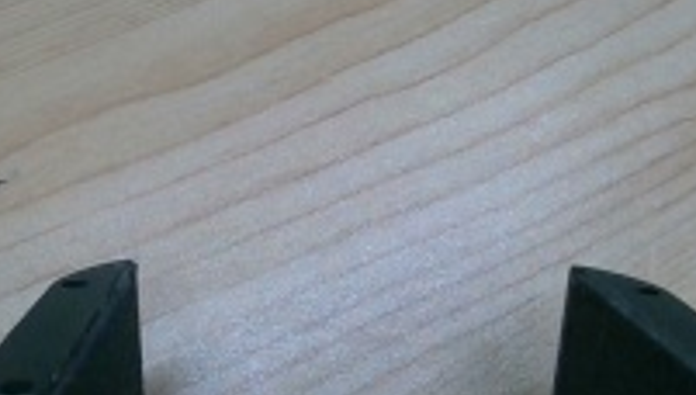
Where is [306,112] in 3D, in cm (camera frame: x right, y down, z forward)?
(-0.8, -1.5, 13.5)

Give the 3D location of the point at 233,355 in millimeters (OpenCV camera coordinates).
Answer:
(-17, 23, 107)

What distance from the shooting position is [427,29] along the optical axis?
15.0 centimetres

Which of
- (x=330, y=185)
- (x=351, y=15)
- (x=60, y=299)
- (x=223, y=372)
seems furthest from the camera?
(x=351, y=15)

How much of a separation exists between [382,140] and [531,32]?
0.041 m

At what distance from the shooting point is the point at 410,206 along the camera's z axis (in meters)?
0.126

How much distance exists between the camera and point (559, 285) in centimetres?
11.9

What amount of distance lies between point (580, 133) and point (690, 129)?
0.020 m

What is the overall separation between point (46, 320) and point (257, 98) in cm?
7.1

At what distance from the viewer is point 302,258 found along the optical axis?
118mm

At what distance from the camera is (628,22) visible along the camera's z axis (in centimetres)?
15.6

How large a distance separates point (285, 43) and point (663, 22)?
7.4 cm

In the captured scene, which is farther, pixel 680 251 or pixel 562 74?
pixel 562 74

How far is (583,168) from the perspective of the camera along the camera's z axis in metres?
0.133

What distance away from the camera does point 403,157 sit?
0.431ft

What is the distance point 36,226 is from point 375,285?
0.055 meters

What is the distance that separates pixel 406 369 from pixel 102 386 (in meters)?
0.049

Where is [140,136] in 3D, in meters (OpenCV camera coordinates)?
(-0.036, -0.010, 0.129)

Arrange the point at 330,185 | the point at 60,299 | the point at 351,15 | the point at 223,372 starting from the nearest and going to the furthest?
the point at 60,299 < the point at 223,372 < the point at 330,185 < the point at 351,15

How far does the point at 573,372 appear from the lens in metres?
0.089

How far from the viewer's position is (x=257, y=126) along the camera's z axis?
133mm

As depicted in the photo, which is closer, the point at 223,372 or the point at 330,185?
the point at 223,372
